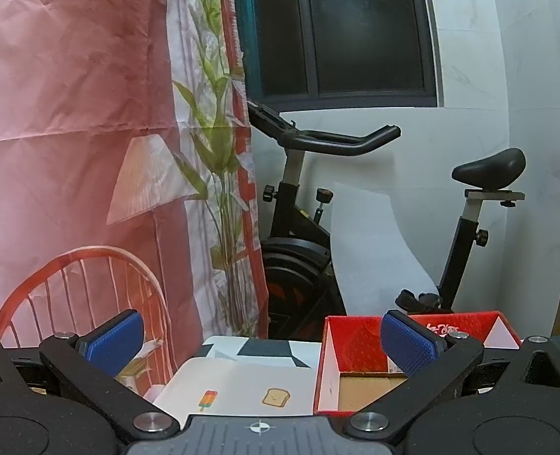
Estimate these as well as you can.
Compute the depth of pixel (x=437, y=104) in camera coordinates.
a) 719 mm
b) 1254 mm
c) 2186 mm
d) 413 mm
b) 1254 mm

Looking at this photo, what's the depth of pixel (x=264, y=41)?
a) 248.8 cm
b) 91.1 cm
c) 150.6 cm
c) 150.6 cm

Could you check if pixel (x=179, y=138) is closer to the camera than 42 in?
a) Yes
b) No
a) Yes

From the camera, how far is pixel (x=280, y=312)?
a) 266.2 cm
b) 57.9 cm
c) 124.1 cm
c) 124.1 cm

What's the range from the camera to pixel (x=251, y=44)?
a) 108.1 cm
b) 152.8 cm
b) 152.8 cm

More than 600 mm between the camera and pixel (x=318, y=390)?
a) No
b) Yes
a) No

